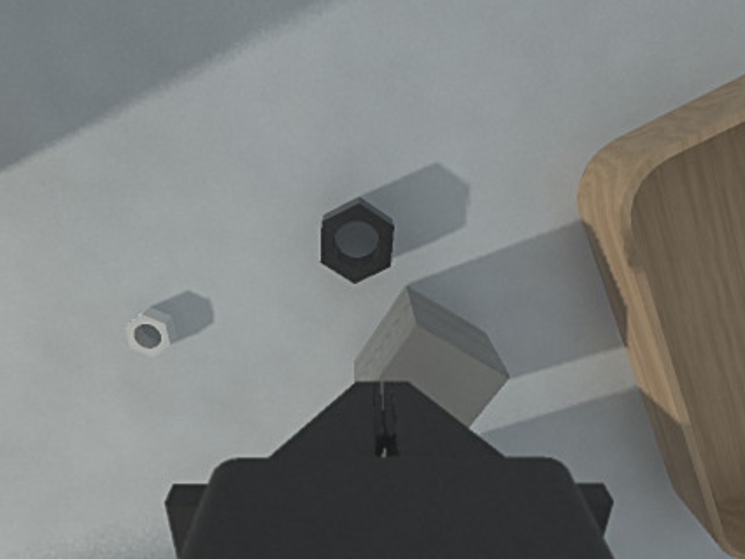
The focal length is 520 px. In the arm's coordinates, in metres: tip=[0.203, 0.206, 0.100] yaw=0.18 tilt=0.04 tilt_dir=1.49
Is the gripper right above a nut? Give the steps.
Nut: at (346, 261)
Spot straight below the gripper: (374, 308)
Error right in the image ≈ -0.011 m
Error up in the image ≈ 0.022 m
Image right, in the arm's axes = (cos(yaw), sin(yaw)) = (cos(0.18), sin(0.18)) = (0.984, 0.179)
Image up, in the arm's axes = (-sin(yaw), cos(yaw)) = (-0.179, 0.984)
Move = error right · image right + error up · image up = -0.011 · (0.984, 0.179) + 0.022 · (-0.179, 0.984) = (-0.015, 0.020) m
New position = tip + move = (0.203, 0.206) + (-0.015, 0.020) = (0.188, 0.226) m
Length of the move = √((-0.015)² + 0.020²) = 0.025 m
Lined up (within 0.02 m)? 0.025 ≥ 0.02, so no
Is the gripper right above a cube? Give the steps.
Cube: at (433, 356)
Spot straight below the gripper: (374, 308)
Error right in the image ≈ 0.018 m
Error up in the image ≈ -0.002 m
Image right, in the arm's axes = (cos(yaw), sin(yaw)) = (cos(0.18), sin(0.18)) = (0.984, 0.179)
Image up, in the arm's axes = (-sin(yaw), cos(yaw)) = (-0.179, 0.984)
Move = error right · image right + error up · image up = 0.018 · (0.984, 0.179) + (-0.002) · (-0.179, 0.984) = (0.018, 0.001) m
New position = tip + move = (0.203, 0.206) + (0.018, 0.001) = (0.221, 0.207) m
Length of the move = √(0.018² + 0.001²) = 0.018 m
Lined up (within 0.02 m)? 0.018 < 0.02, so yes
